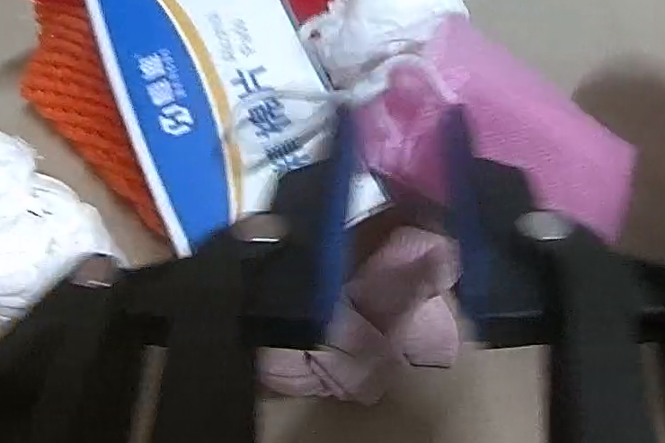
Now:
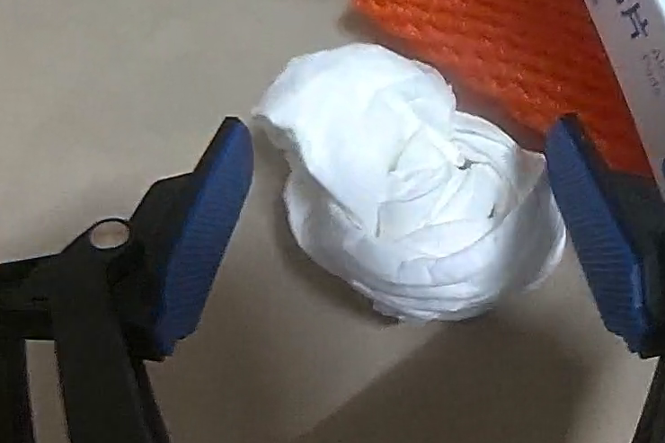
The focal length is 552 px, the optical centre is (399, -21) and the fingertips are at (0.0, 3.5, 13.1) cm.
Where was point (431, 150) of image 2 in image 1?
[12, 203]
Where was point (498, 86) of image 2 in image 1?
[94, 153]
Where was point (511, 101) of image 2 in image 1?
[100, 165]
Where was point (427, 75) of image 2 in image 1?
[20, 147]
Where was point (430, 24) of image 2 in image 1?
[61, 106]
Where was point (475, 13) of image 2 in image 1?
[85, 95]
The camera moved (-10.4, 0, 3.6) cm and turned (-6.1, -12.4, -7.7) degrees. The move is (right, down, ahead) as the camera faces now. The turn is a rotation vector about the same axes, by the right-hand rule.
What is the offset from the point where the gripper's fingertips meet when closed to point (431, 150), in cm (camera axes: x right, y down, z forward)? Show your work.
Match in image 1: (12, 203)
Lens distortion: too large to triangulate
Depth by eye: about 12.3 cm
Right of the camera = (x - centre x) * depth / focal length = (431 - 399) * 12.3 / 552 = 0.7 cm
Down from the camera = (y - centre y) * depth / focal length = (150 - (-21)) * 12.3 / 552 = 3.8 cm
From the fingertips = (right, down, depth) - fingertips = (0.7, 3.8, 12.3) - (0.0, 3.5, 13.1) = (0.7, 0.3, -0.8) cm
Is that point where the fingertips would close? yes
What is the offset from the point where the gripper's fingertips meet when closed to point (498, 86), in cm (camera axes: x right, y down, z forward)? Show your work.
Match in image 1: (94, 153)
Lens distortion: too large to triangulate
Depth by eye: about 15.7 cm
Right of the camera = (x - centre x) * depth / focal length = (498 - 399) * 15.7 / 552 = 2.8 cm
Down from the camera = (y - centre y) * depth / focal length = (86 - (-21)) * 15.7 / 552 = 3.0 cm
From the fingertips = (right, down, depth) - fingertips = (2.8, 3.0, 15.7) - (0.0, 3.5, 13.1) = (2.8, -0.5, 2.6) cm
Is that point where the fingertips would close? no
